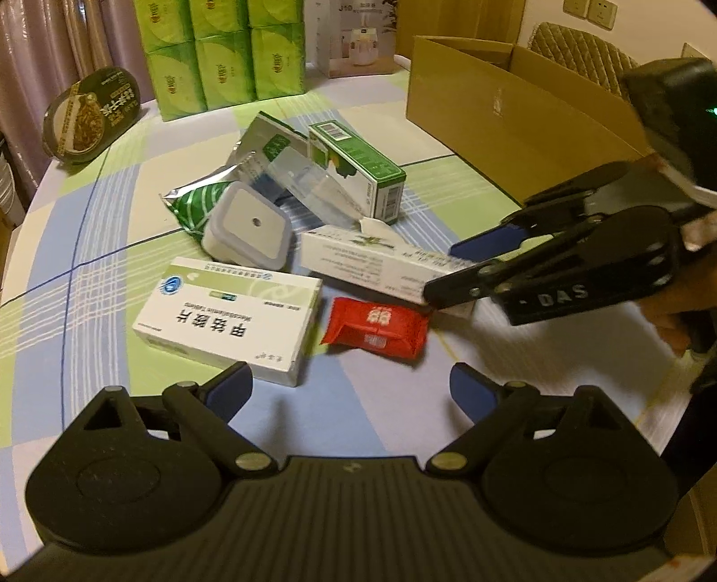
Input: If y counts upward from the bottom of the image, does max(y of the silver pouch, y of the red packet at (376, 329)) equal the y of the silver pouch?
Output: Yes
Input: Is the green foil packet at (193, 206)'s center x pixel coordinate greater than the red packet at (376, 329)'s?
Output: No
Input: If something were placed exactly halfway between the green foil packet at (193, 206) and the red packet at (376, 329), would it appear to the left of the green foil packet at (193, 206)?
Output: No
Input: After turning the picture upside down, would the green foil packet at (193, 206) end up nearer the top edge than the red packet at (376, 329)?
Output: No
